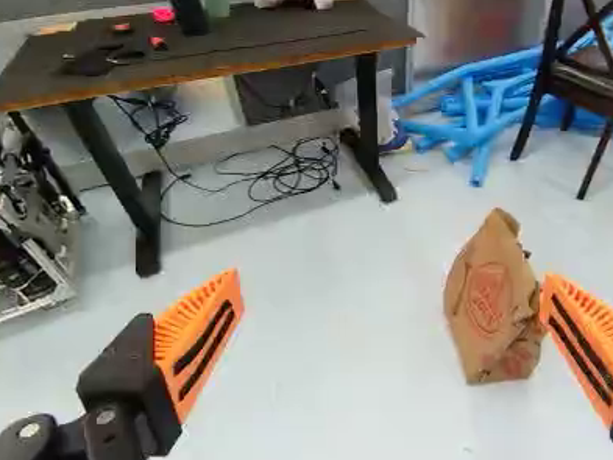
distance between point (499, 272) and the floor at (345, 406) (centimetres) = 53
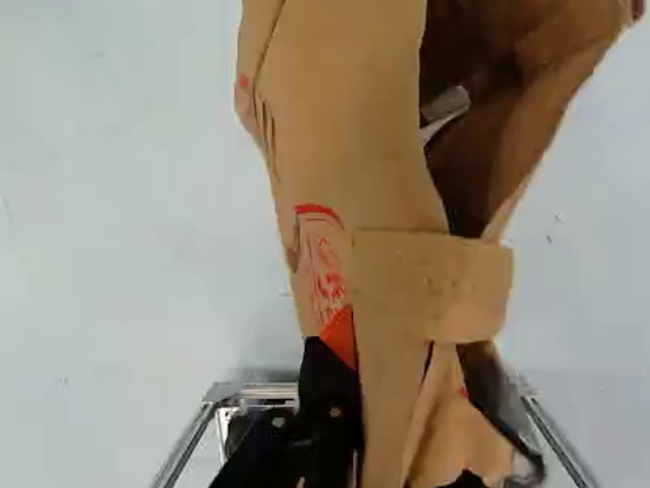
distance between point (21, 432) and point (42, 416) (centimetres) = 7
